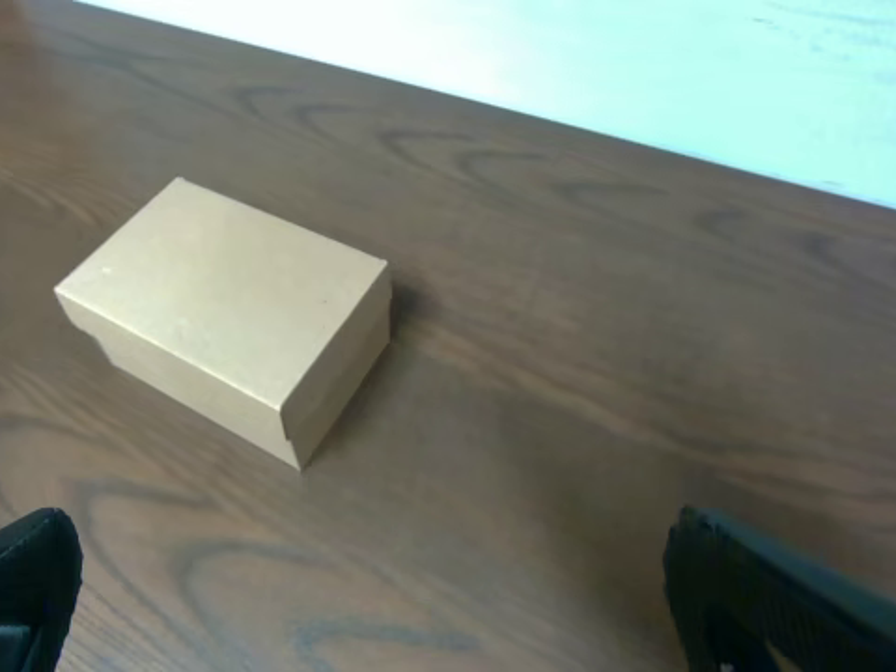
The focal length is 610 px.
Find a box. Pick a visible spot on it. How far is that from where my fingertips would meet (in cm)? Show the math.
Where the fingertips would meet: pixel (364, 556), depth ≈ 9.5 cm
Box: pixel (228, 305), depth ≈ 40.3 cm
Forward = object depth − fingertip depth = 40.3 − 9.5 = 30.8 cm
Right of the fingertips ≈ -9.1 cm
Down from the fingertips ≈ -5.4 cm
Straight-line distance = √(forward² + right² + down²) = √(30.8² + (-9.1)² + (-5.4)²) = 32.6 cm
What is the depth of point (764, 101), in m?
0.556
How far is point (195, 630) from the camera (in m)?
0.384
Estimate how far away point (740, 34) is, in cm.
52.8
